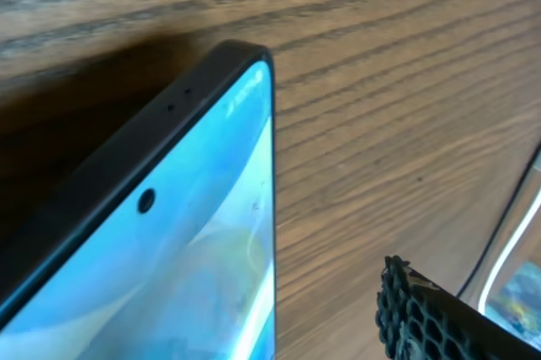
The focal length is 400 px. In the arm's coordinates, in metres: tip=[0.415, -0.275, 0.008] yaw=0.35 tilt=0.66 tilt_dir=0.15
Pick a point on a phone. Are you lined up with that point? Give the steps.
Phone: pixel (130, 277)
Where the gripper would land if lowered straight down: (243, 282)
Gap right in the image ≈ -0.026 m
Gap up in the image ≈ 0.027 m
Image right, in the arm's axes = (cos(yaw), sin(yaw)) = (cos(0.35), sin(0.35)) = (0.939, 0.343)
Image up, in the arm's axes = (-sin(yaw), cos(yaw)) = (-0.343, 0.939)
Move = gap right × image right + gap up × image up = -0.026 × (0.939, 0.343) + 0.027 × (-0.343, 0.939) = (-0.034, 0.016) m
Goal = tip + move = (0.415, -0.275) + (-0.034, 0.016) = (0.381, -0.259) m
Distance to move = √((-0.034)² + 0.016²) = 0.038 m
Lined up (within 0.02 m)? 0.038 ≥ 0.02, so no
